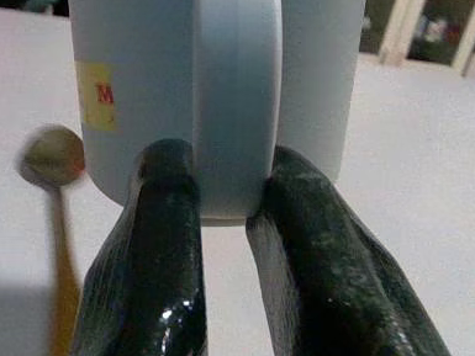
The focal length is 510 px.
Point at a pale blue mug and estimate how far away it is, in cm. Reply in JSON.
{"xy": [214, 20], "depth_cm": 7.8}
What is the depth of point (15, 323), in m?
0.190
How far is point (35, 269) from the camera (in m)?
0.220
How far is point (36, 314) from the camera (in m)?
0.196
